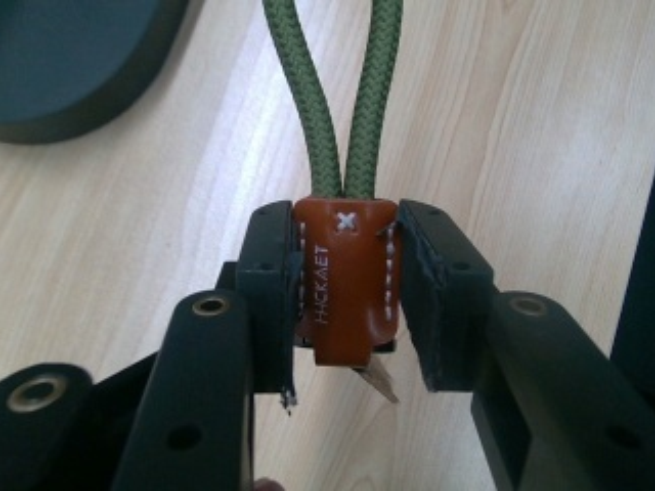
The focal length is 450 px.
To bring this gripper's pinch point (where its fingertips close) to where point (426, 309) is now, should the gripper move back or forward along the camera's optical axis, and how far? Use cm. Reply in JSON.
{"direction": "back", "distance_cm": 2.3}

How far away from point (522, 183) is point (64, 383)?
0.750ft

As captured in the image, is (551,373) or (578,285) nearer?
(551,373)

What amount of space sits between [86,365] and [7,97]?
0.147 metres

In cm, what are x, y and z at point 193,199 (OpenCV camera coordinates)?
(-6.9, -2.4, 22.7)

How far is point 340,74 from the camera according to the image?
23.7cm

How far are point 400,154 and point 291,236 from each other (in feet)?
0.496

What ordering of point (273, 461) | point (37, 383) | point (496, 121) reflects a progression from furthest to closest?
point (496, 121), point (273, 461), point (37, 383)

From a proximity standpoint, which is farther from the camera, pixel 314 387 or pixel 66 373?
pixel 314 387

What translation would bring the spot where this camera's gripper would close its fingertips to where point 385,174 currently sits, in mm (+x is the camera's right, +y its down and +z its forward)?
(28, -32, 125)

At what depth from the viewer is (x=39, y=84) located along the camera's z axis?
23.0 cm

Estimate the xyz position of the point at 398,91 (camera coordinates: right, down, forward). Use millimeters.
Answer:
(37, -82, 237)

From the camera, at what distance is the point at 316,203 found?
0.099 m

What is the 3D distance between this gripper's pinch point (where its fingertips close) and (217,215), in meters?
0.133

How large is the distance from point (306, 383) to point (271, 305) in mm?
151

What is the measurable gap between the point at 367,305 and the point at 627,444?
0.181ft

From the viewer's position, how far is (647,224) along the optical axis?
0.235 metres

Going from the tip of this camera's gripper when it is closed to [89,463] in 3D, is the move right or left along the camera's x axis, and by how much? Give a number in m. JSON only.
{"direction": "left", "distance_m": 0.034}

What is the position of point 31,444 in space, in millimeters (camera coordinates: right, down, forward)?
(-34, 23, 50)

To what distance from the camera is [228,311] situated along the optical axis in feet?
0.246

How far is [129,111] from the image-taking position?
23.1 centimetres

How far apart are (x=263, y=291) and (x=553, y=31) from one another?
0.810ft

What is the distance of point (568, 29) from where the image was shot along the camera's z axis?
24.4 cm

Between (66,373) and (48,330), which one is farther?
(48,330)

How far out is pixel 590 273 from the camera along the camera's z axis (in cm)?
23.1

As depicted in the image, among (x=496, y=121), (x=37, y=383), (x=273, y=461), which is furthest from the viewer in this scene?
(x=496, y=121)

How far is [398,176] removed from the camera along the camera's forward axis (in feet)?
0.763
